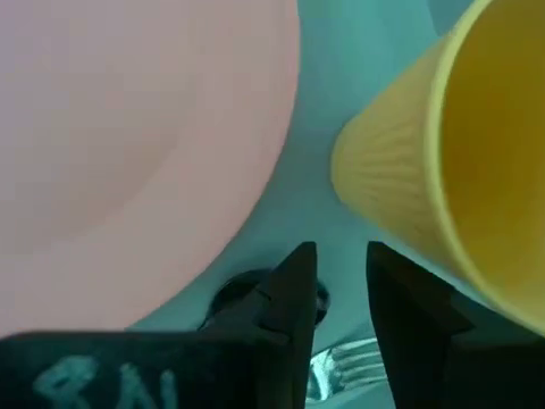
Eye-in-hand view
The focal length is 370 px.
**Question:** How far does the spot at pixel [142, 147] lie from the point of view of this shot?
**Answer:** 0.155 meters

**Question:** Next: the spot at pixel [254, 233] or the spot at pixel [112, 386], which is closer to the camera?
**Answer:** the spot at pixel [112, 386]

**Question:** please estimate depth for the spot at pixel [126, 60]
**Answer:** 0.153 meters

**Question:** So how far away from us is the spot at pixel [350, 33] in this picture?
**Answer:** 0.169 meters

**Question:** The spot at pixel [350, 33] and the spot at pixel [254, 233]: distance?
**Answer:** 0.102 meters

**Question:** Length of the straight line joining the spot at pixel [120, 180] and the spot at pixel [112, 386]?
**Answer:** 0.130 meters

